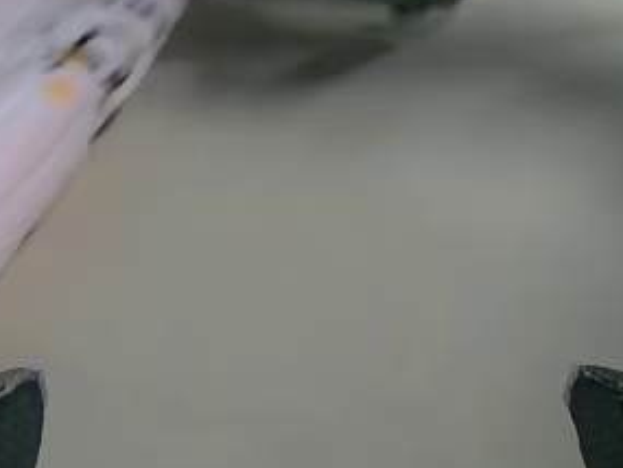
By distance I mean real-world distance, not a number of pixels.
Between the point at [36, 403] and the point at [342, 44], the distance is 195 millimetres.
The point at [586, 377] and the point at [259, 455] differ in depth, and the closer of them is the point at [586, 377].
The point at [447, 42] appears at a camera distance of 279 millimetres.
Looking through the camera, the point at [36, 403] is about 100 millimetres away.
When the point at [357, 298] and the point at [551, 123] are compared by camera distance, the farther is the point at [551, 123].
